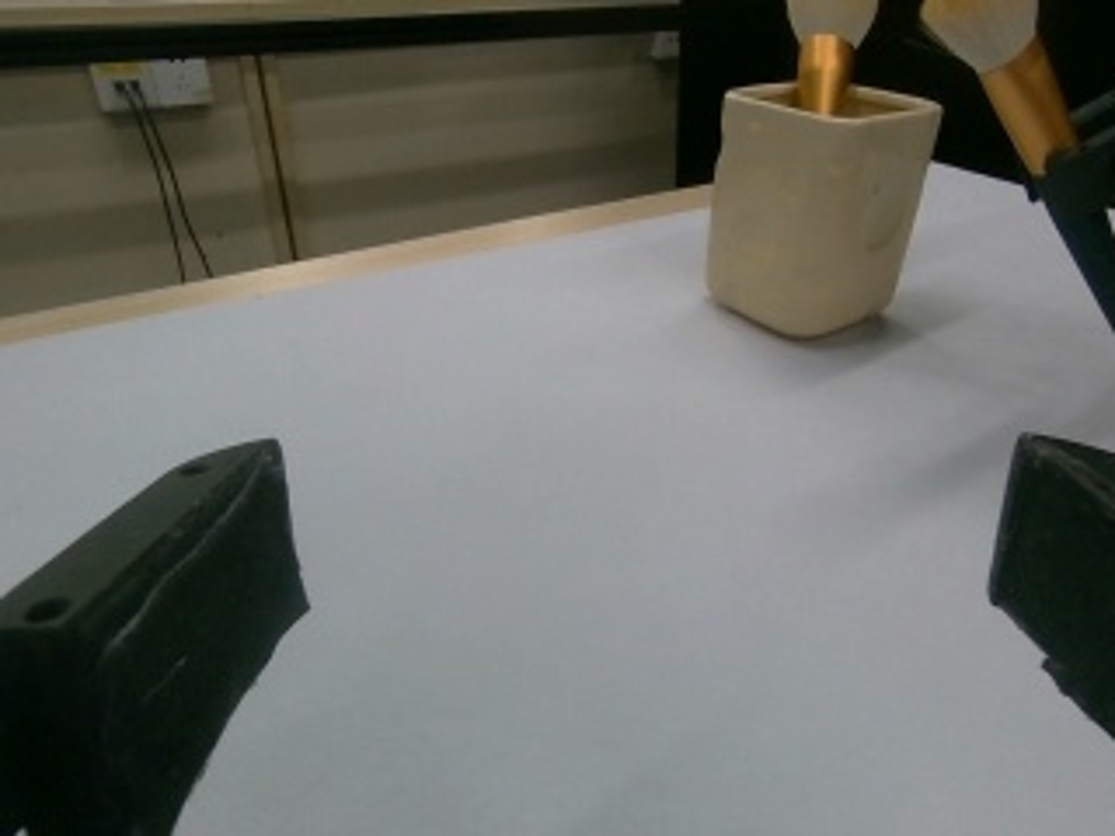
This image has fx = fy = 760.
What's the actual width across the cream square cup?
~9.7 cm
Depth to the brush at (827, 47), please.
~37.2 cm
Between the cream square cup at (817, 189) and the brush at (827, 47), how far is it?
~9.1 cm
